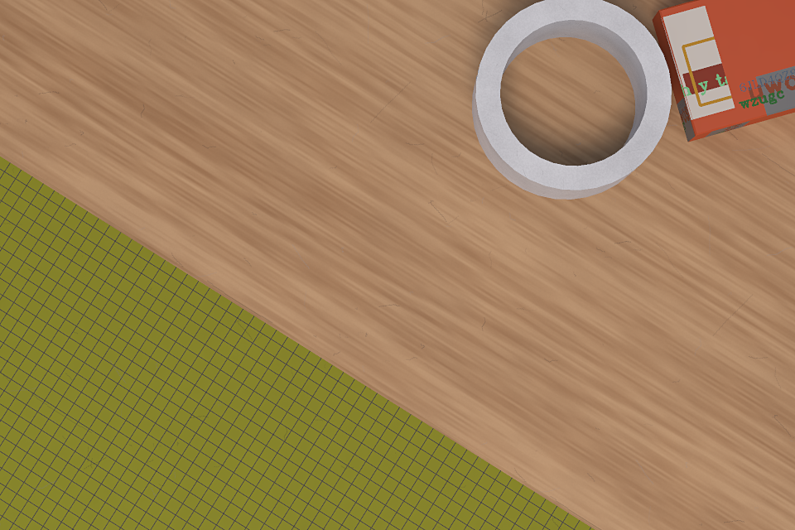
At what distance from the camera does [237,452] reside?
1.704 metres

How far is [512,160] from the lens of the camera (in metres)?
0.975

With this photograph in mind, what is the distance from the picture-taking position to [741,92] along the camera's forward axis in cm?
99.7

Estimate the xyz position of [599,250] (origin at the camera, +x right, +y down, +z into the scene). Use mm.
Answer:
(109, -8, 1020)

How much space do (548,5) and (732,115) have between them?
114 millimetres

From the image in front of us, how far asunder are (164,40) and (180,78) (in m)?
0.023

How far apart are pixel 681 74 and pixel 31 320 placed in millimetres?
874

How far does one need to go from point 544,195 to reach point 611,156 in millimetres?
56

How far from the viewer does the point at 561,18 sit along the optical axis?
97.9cm

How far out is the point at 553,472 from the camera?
1.012m

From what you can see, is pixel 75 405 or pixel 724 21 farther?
pixel 75 405

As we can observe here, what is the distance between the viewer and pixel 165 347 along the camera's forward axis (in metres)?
1.710

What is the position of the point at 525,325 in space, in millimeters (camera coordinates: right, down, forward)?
(69, 33, 1017)

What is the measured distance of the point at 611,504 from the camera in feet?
3.317

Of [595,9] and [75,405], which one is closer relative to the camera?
[595,9]

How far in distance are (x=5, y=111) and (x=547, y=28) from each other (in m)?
0.295

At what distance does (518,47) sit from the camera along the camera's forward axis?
99.5 centimetres

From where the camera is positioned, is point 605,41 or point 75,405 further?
point 75,405

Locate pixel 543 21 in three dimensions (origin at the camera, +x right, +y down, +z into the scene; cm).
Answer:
(7.6, -12.6, 97.9)

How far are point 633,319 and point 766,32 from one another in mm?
167

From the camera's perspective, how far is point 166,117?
102.4 cm
